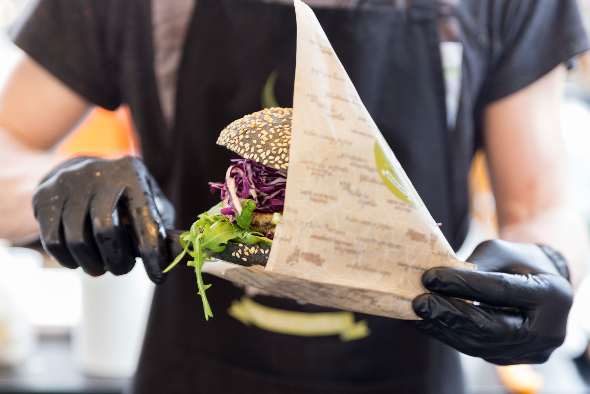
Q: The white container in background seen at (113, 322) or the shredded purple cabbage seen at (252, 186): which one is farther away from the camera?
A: The white container in background is further away.
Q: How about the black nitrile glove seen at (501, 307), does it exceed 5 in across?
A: no
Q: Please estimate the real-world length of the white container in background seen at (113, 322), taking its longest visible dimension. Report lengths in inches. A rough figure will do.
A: 7 in or so.
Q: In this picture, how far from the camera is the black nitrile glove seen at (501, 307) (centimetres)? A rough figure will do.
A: 42 cm from the camera.
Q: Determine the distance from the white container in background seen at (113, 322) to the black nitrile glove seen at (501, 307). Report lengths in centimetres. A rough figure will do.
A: Around 53 cm, point to point.
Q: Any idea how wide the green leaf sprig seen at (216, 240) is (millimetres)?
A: Around 57 mm across.
